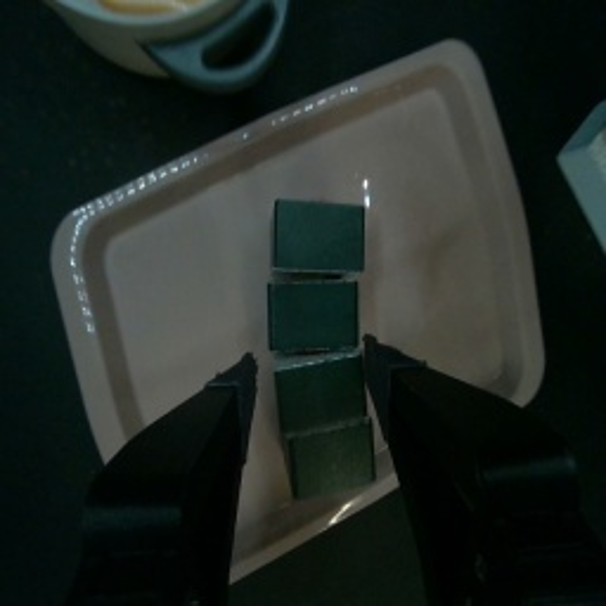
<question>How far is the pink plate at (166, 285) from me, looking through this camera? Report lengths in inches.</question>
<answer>6.8</answer>
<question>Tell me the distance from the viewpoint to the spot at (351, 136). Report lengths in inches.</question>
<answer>7.0</answer>
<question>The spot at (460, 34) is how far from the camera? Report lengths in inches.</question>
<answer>7.2</answer>
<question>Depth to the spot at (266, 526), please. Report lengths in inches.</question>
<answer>7.3</answer>
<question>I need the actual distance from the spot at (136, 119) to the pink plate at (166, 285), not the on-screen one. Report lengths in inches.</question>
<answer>2.3</answer>
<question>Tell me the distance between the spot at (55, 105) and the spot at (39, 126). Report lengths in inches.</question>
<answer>0.4</answer>
